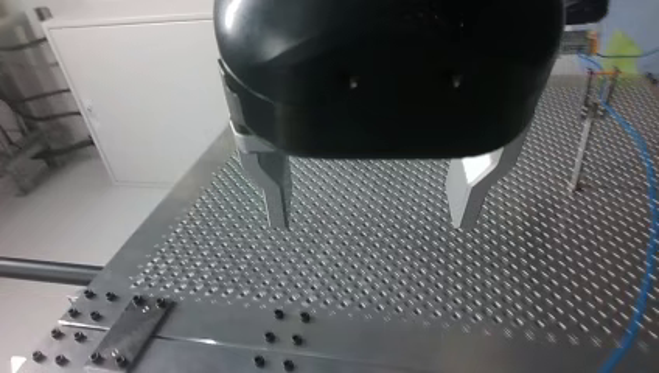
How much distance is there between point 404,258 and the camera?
0.567 metres

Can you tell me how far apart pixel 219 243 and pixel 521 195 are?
0.412m

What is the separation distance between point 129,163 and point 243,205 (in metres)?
1.499

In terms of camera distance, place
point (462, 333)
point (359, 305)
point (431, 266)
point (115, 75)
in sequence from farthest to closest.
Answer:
1. point (115, 75)
2. point (431, 266)
3. point (359, 305)
4. point (462, 333)

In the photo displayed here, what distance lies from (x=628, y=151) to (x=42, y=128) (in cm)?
241.7

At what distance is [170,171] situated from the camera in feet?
6.481

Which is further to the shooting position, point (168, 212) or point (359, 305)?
point (168, 212)

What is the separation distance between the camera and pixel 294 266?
576 mm

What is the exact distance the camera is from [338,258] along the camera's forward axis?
57.9 cm

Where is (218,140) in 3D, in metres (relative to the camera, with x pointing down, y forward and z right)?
(-0.111, 0.865, -0.213)

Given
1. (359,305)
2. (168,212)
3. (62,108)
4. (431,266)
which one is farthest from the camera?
(62,108)

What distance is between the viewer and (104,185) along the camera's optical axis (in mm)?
2120

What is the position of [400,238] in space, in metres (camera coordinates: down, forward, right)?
(0.047, 0.597, 0.083)

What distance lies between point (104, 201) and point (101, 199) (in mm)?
21

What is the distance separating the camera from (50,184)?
7.150ft

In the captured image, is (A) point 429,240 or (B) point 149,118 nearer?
(A) point 429,240

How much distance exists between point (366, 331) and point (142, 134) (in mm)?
1660

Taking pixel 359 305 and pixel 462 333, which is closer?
pixel 462 333

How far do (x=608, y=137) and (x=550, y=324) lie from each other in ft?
1.337

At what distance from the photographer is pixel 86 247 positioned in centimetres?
177.1

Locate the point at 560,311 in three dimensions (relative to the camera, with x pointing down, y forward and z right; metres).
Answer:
(0.112, 0.482, 0.229)

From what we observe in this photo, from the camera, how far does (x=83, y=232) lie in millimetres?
1853

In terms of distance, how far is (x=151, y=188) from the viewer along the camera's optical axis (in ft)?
6.735
